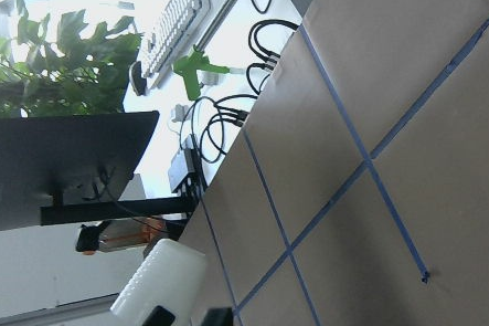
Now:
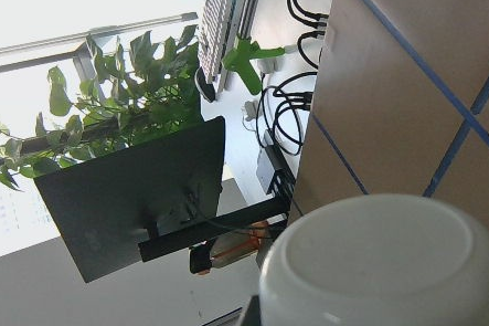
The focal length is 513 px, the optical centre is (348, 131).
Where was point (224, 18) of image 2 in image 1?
[180, 26]
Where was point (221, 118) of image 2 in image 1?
[155, 113]
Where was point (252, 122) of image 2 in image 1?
[177, 124]
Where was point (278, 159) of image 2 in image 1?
[194, 163]
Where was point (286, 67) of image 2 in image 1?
[224, 84]
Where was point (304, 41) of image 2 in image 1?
[252, 69]
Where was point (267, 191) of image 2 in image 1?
[174, 190]
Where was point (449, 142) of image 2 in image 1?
[349, 175]
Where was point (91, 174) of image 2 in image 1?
[24, 130]
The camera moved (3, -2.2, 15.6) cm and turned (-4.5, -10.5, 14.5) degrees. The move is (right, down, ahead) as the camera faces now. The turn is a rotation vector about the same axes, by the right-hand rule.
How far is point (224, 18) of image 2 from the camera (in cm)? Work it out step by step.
Same point in image 1: (180, 26)
Lens distortion: small
With the camera's turn undone = (180, 26) rotated by (4.5, 10.5, -14.5) degrees = (252, 22)
Shift in x = 252 - 224 = 28 px
Pixels from centre = 252 - 348 = -96 px
Depth = (focal length * move right - pixels from centre * move ahead) / shift = (513 * 3 - (-96) * 15.6) / 28 = (1539 - (-1497.6)) / 28 = 3036.6 / 28 = 108.5 cm
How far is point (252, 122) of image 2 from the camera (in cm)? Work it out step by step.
Same point in image 1: (177, 124)
Lens distortion: small
With the camera's turn undone = (177, 124) rotated by (4.5, 10.5, -14.5) degrees = (274, 115)
Shift in x = 274 - 252 = 22 px
Pixels from centre = 274 - 348 = -74 px
Depth = (focal length * move right - pixels from centre * move ahead) / shift = (513 * 3 - (-74) * 15.6) / 22 = (1539 - (-1154.4)) / 22 = 2693.4 / 22 = 122.4 cm
